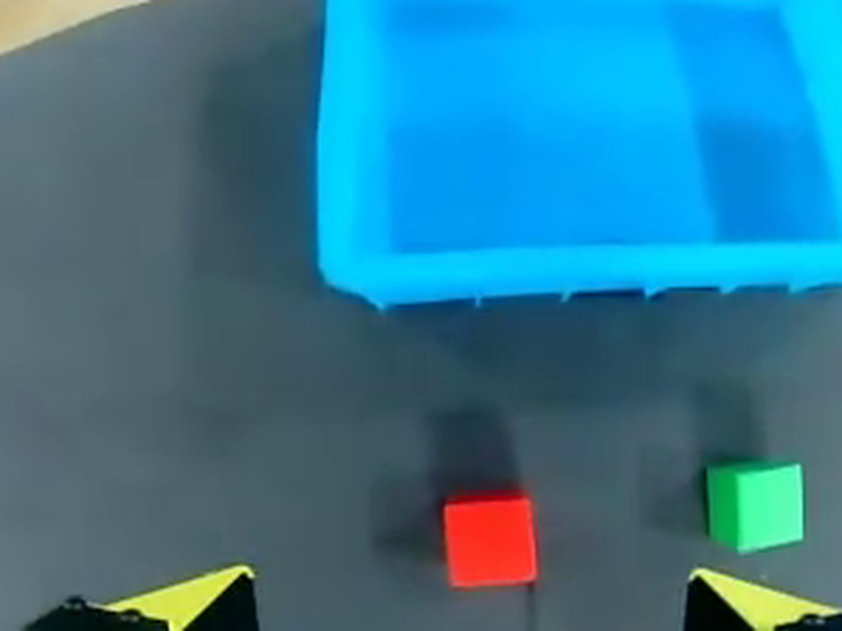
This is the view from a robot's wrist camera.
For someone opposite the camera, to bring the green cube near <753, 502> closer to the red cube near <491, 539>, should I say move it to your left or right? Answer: right
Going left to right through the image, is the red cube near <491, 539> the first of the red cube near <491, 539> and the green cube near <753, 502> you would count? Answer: yes
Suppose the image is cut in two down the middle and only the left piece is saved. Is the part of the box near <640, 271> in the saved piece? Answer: no
